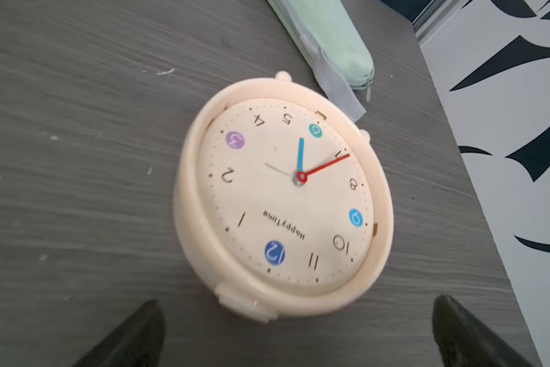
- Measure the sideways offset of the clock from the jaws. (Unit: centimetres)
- Left: 0.8 centimeters
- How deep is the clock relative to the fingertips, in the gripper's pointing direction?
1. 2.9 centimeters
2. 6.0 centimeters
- 2
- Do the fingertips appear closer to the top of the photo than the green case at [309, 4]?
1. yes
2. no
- 2
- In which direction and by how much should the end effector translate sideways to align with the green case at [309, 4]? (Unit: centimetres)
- Right: 0.7 centimeters
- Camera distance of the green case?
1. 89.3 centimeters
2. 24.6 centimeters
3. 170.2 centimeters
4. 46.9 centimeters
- 2
